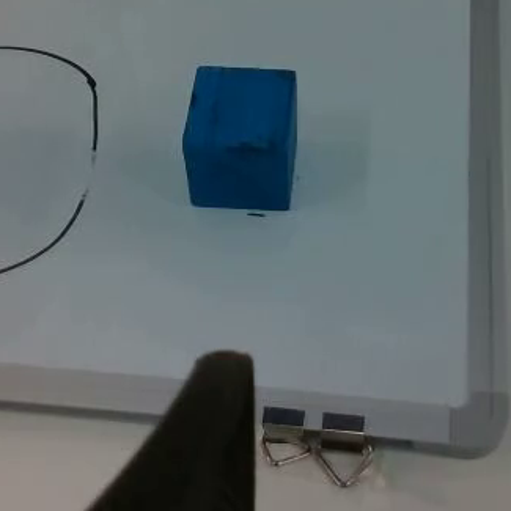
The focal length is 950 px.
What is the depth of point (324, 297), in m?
0.445
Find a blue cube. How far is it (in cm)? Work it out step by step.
Position in the image: (239, 140)
Edges: (236, 207), (242, 67)
Size in the image = √((242 − 236)² + (207 − 67)²) = 140 px
Actual size ≈ 6.9 cm
Depth = focal length × actual size ÷ size in the image = 950 × 6.9 ÷ 140 = 46.8 cm
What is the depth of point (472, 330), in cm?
43.2
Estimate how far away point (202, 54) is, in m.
0.553
